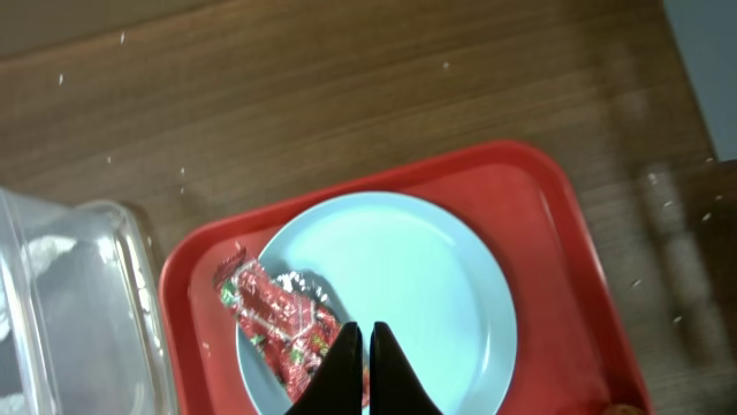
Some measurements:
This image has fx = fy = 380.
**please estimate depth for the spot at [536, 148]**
The depth is 10.5 inches.

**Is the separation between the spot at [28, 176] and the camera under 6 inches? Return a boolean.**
False

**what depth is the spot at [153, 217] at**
Depth: 11.2 inches.

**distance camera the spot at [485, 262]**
The spot at [485, 262] sits about 10.0 inches away.

